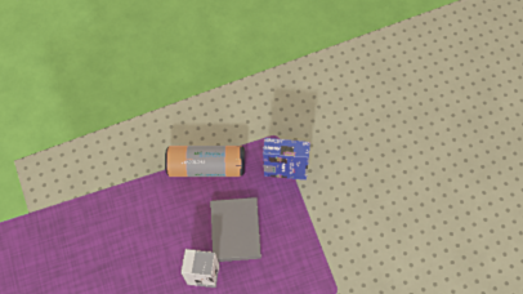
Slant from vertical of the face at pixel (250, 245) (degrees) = 90
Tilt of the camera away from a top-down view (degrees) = 24
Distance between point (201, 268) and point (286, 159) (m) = 0.22
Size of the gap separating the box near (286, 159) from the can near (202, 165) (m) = 0.03
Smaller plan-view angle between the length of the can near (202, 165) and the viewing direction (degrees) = 87
